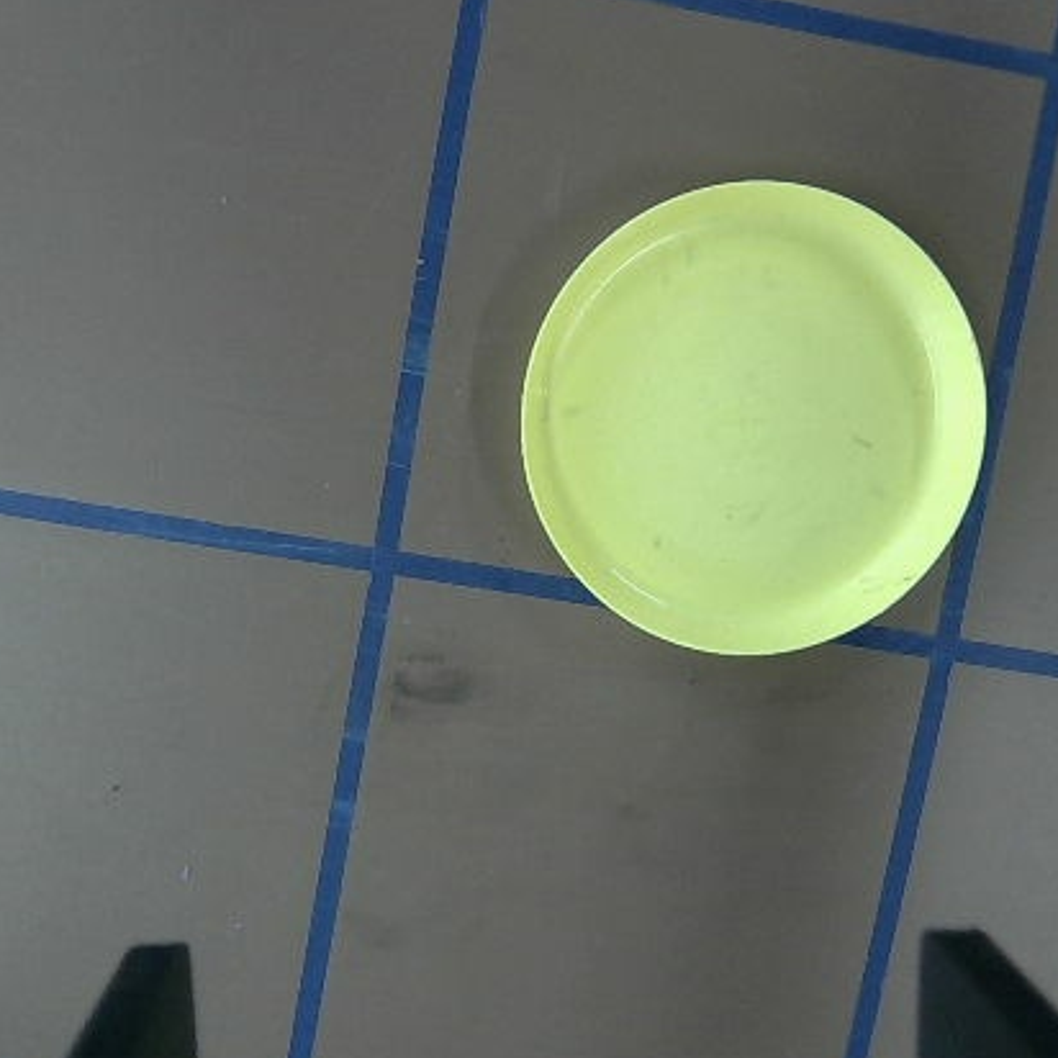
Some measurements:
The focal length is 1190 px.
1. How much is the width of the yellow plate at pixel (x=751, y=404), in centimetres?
18.3 cm
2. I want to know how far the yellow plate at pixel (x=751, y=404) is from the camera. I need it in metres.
0.476 m
